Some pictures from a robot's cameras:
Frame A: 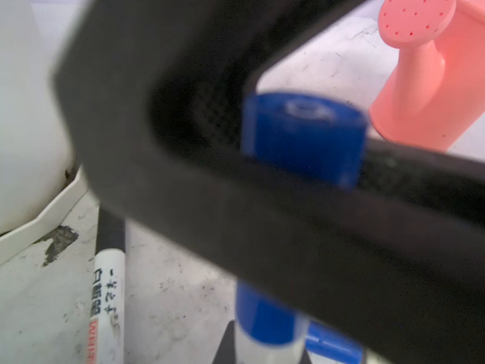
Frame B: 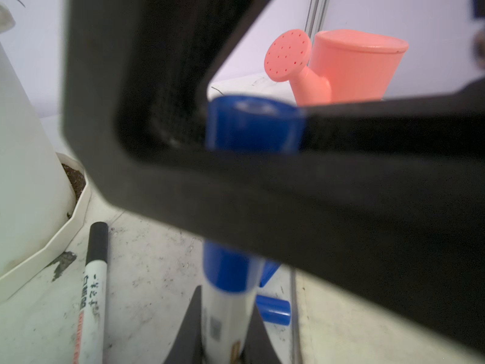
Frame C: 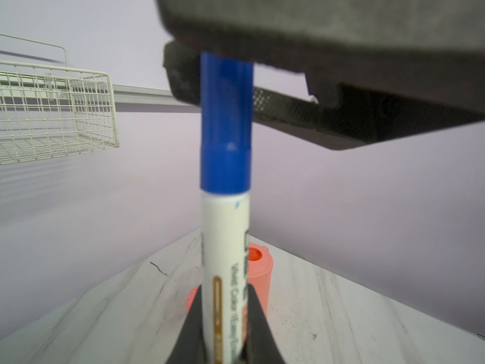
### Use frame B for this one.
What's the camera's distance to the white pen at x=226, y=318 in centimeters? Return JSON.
{"estimate_cm": 5.3}

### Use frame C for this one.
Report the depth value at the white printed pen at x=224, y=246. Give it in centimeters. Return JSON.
{"estimate_cm": 5.5}

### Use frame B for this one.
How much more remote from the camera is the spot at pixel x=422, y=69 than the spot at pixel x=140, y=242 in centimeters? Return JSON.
{"estimate_cm": 27.4}

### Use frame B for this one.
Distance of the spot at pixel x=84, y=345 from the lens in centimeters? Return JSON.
{"estimate_cm": 10.5}

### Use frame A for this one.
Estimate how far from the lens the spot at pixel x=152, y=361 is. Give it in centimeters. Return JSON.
{"estimate_cm": 11.9}

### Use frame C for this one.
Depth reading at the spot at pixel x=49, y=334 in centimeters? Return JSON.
{"estimate_cm": 33.9}

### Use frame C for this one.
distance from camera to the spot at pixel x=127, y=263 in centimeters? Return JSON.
{"estimate_cm": 49.5}

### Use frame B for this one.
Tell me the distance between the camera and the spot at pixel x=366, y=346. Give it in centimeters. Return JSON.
{"estimate_cm": 13.0}

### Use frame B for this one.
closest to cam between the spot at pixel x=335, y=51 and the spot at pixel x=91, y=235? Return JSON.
{"estimate": "spot at pixel x=91, y=235"}

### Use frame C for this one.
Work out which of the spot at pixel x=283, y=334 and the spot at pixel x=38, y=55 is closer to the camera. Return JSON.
{"estimate": "spot at pixel x=38, y=55"}

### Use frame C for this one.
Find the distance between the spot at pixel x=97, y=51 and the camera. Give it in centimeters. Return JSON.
{"estimate_cm": 35.8}

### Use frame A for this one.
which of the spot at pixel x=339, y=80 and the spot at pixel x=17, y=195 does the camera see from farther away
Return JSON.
{"estimate": "spot at pixel x=339, y=80"}

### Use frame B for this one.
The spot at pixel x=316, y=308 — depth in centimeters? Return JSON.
{"estimate_cm": 14.1}

